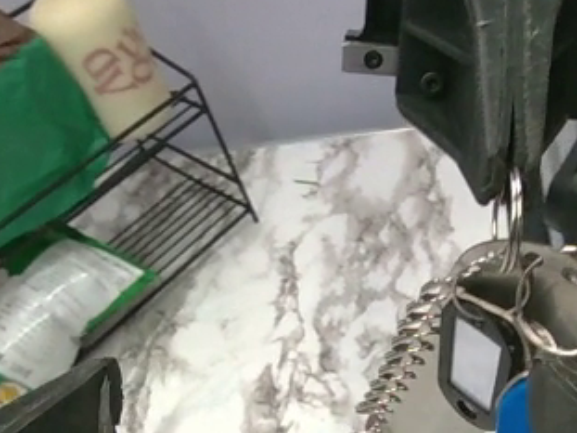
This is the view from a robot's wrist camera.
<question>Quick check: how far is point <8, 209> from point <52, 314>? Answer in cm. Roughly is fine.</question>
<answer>Point <8, 209> and point <52, 314> sit about 9 cm from each other.</answer>
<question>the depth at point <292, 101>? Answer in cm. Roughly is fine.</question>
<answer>In camera coordinates, point <292, 101> has a depth of 85 cm.</answer>
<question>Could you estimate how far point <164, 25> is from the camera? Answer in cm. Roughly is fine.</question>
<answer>Relative to the camera, point <164, 25> sits at a depth of 81 cm.</answer>
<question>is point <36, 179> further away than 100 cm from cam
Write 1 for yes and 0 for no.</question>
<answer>0</answer>
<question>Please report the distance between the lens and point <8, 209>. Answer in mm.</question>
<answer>The z-distance from the camera to point <8, 209> is 574 mm.</answer>
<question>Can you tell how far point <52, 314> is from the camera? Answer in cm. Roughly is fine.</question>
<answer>The range from the camera to point <52, 314> is 60 cm.</answer>
